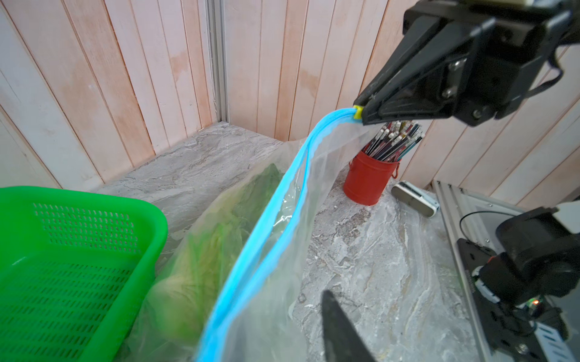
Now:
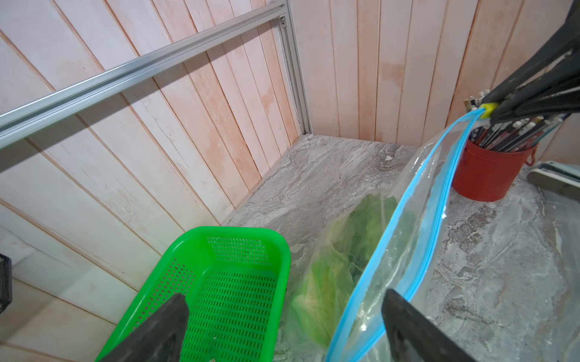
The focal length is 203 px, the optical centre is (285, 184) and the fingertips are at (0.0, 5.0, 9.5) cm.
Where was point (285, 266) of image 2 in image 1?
[152, 246]
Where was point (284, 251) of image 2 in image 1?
[157, 228]
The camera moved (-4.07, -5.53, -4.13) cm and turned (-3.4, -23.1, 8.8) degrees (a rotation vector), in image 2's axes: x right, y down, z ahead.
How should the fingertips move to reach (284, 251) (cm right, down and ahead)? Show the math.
Same point in image 1: (157, 228)
Lens distortion: small, but non-square pixels can throw off triangulation
Depth ≈ 34.4 cm
Right of the camera ≈ -0.2 cm
Down from the camera ≈ 10.5 cm
From the fingertips = (right, down, depth) − fingertips = (-0.2, 10.5, 34.4) − (0.0, 5.0, 9.5) = (-0.2, 5.5, 24.9) cm
Between the fingers? no
